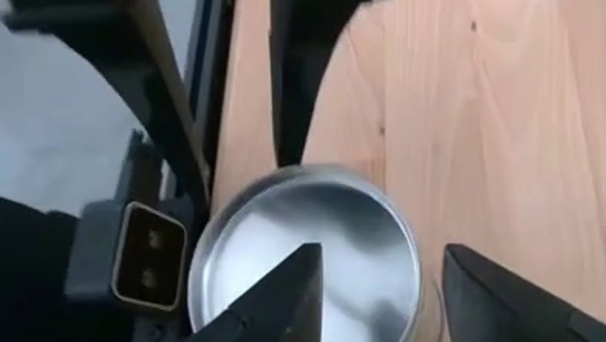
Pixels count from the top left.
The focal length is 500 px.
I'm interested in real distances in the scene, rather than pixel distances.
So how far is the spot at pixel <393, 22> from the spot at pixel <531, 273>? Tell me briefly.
The distance is about 153 mm.
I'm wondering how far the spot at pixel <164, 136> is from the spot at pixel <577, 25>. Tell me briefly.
I'd say 210 mm.
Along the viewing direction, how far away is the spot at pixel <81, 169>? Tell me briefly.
Roughly 1401 mm.
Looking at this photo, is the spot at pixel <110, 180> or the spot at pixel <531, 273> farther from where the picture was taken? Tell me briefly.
The spot at pixel <110, 180> is the more distant one.
